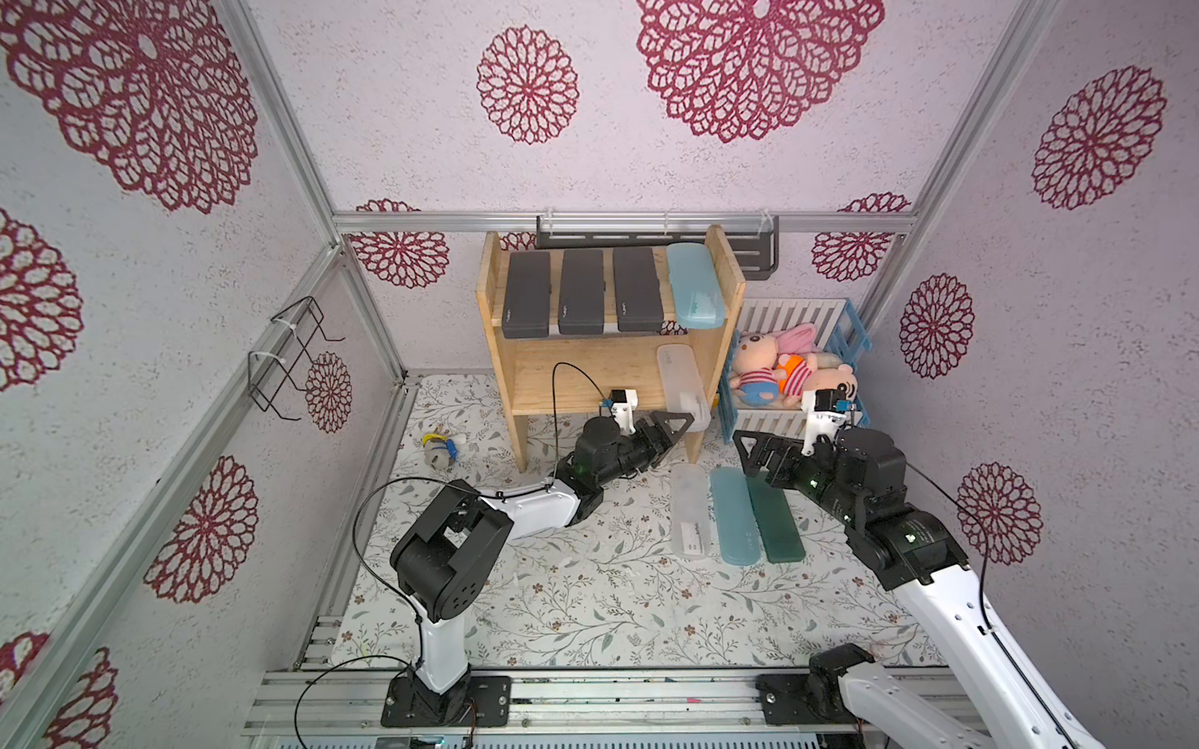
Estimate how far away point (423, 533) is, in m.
0.516
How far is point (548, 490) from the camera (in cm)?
64.2
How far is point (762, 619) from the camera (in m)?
0.842
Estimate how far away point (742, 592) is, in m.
0.873
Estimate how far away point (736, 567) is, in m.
0.900
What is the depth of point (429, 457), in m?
1.018
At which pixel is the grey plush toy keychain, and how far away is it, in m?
(441, 452), 1.018 m
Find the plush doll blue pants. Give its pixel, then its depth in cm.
(756, 382), 106.7 cm
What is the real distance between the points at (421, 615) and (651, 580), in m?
0.471
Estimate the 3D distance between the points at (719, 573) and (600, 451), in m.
0.400
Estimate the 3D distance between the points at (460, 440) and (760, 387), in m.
0.703
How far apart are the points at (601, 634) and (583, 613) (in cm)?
4.8
